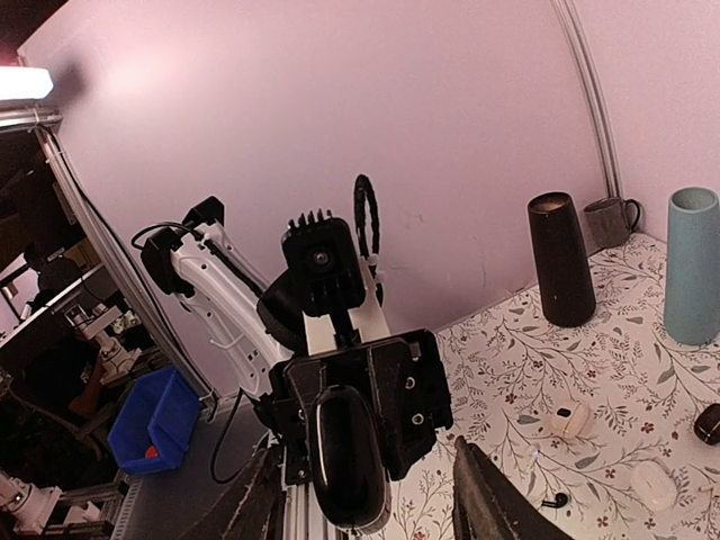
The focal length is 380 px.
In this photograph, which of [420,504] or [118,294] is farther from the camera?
[118,294]

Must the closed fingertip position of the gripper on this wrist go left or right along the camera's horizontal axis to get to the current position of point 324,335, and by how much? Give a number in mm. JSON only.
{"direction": "left", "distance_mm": 23}

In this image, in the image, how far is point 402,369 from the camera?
0.593ft

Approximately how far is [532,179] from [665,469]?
1.895ft

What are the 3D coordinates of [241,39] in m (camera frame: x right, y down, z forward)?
(-0.206, -0.390, 0.557)

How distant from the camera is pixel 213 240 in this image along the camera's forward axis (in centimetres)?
38.4

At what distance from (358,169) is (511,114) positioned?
314mm

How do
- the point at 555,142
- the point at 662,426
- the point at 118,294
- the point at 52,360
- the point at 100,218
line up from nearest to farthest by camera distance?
the point at 662,426 → the point at 100,218 → the point at 555,142 → the point at 118,294 → the point at 52,360

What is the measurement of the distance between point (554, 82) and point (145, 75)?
773 millimetres

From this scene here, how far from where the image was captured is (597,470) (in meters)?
0.348

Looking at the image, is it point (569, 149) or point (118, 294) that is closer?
point (569, 149)

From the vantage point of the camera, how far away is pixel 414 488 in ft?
1.471

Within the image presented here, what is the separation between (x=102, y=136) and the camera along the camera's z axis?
0.583m

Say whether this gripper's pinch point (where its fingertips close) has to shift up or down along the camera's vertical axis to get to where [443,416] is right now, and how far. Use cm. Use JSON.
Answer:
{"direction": "down", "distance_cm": 3.6}

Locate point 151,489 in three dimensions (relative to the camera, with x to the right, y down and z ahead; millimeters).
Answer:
(-433, 457, 618)

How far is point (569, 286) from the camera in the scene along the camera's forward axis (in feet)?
1.770

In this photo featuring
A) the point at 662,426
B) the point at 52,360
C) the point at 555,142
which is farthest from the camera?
the point at 52,360

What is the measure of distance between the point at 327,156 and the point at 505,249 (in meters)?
0.404

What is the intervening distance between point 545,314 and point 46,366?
5.666 feet

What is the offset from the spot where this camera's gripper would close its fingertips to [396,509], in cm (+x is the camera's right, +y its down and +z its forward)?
(4.4, 26.1, 33.8)

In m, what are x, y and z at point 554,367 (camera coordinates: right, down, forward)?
(0.292, 0.151, 0.520)

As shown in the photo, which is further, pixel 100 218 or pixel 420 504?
pixel 100 218

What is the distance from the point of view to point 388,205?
699mm

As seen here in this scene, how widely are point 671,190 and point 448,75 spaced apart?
470mm

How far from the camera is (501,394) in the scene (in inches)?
20.71

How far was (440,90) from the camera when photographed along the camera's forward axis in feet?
2.058

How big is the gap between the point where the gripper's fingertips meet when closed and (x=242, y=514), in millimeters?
40
